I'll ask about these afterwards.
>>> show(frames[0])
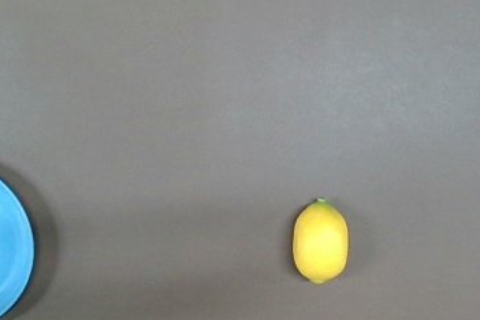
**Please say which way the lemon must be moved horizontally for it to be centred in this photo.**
Left.

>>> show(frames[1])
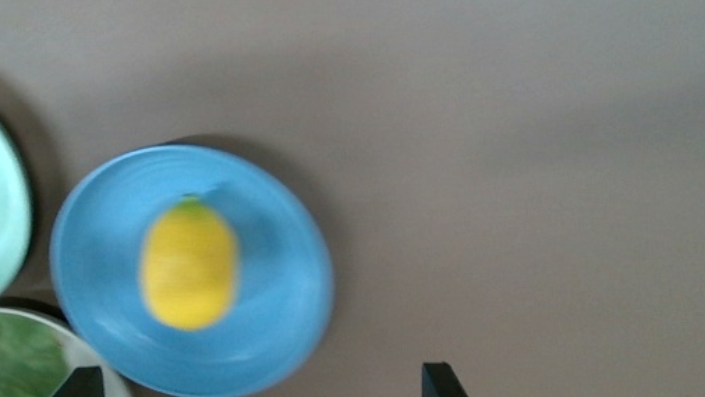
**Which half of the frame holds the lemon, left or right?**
Left.

